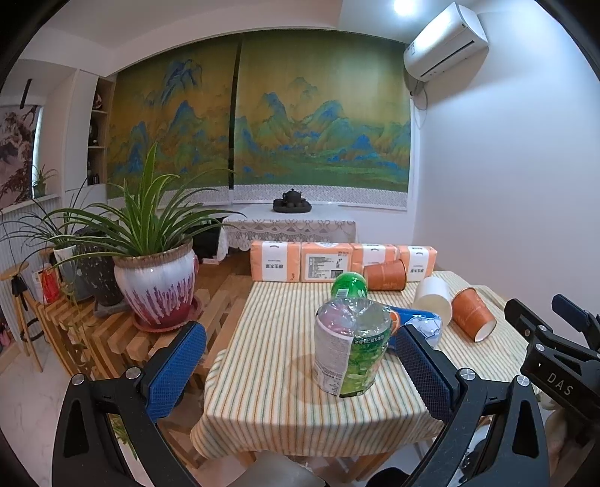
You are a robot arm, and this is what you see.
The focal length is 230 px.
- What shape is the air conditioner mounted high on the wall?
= It is a long box with rounded edges.
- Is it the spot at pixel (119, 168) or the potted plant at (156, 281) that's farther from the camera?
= spot at pixel (119, 168)
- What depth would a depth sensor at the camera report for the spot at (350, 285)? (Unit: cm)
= 38.1
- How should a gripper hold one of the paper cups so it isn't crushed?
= Gently, with light pressure
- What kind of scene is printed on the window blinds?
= A landscape of blue-green mountains
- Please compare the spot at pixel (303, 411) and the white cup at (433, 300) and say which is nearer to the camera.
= spot at pixel (303, 411)
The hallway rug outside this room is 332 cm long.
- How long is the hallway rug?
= The hallway rug is 332 cm long.
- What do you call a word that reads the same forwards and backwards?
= A palindrome
